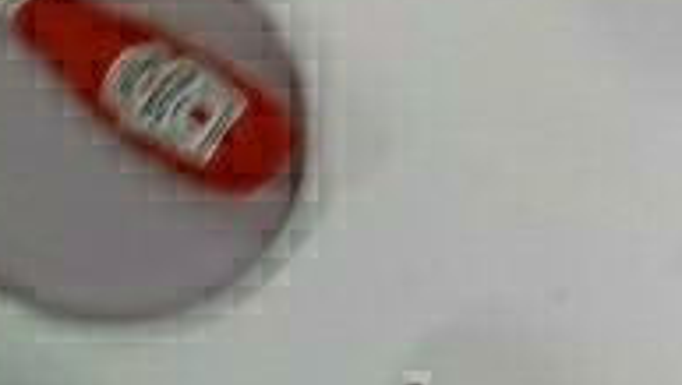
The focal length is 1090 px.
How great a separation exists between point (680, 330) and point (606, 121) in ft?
0.430

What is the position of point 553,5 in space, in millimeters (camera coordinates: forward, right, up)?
(638, 124, 111)

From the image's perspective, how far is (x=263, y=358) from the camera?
25.42 inches

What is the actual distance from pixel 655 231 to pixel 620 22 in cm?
12.5

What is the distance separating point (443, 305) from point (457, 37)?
6.24 inches

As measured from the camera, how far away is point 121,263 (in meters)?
0.655

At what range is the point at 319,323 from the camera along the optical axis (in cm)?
64.3

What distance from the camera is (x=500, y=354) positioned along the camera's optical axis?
63.5 centimetres

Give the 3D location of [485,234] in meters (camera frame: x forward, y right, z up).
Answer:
(0.634, 0.084, -0.025)

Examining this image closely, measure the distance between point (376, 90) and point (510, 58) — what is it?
3.20 inches

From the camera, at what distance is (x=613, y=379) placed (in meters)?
0.620

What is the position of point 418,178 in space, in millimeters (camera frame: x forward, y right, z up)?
(641, 45, 9)

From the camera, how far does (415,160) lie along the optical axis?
0.642 meters

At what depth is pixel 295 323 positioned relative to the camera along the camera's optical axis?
645 millimetres

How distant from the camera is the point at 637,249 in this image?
0.623 m

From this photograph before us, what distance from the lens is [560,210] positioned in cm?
63.4
